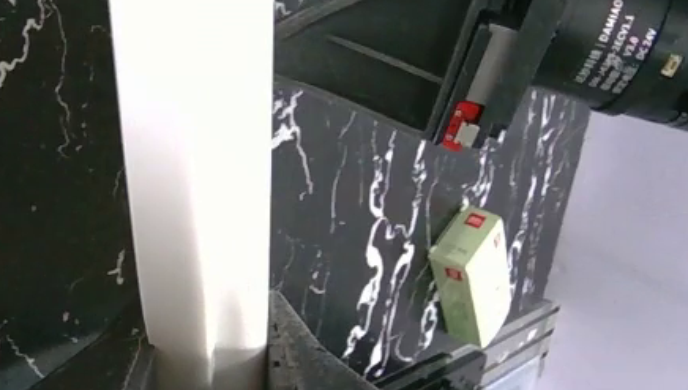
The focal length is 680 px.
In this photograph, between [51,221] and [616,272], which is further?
[616,272]

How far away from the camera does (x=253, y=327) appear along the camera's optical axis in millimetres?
104

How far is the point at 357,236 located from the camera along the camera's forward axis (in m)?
0.449

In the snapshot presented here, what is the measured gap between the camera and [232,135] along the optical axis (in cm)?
8.9

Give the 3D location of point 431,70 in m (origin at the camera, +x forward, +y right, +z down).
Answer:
(0.259, 0.031, -0.045)

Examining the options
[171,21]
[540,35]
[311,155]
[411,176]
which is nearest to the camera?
[171,21]

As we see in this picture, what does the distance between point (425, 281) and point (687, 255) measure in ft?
1.144

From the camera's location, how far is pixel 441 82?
0.259 m

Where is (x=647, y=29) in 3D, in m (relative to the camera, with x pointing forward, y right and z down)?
(0.241, 0.097, -0.054)

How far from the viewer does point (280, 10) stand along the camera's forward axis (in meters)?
0.332

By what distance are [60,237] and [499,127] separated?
0.173 meters

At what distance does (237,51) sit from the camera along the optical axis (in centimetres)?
8.5

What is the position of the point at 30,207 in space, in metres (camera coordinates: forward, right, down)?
(0.246, -0.120, 0.005)

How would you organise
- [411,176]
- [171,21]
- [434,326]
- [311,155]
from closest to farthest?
1. [171,21]
2. [311,155]
3. [411,176]
4. [434,326]

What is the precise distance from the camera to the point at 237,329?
10.0 centimetres

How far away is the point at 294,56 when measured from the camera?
0.267 meters

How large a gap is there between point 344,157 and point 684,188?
1.557ft

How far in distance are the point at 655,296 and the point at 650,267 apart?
0.031 metres

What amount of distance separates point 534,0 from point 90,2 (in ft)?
0.510

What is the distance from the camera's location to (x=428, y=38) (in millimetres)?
253

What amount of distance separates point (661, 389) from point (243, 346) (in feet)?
2.597
